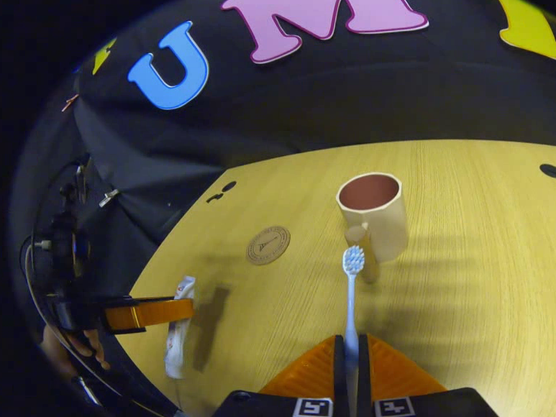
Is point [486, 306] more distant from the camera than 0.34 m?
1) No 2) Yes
1
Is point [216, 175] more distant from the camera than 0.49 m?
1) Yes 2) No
1
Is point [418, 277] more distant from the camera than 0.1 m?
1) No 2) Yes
2
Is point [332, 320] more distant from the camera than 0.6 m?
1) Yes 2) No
2
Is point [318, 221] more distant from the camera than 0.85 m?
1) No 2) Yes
1
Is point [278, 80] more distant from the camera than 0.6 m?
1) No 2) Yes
1
